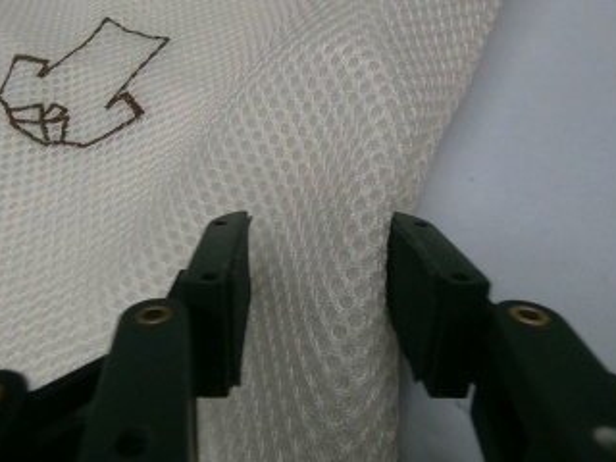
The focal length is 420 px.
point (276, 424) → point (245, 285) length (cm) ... 3.5
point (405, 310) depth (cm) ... 8.3
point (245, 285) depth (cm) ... 8.8
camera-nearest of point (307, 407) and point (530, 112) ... point (307, 407)
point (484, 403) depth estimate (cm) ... 7.1
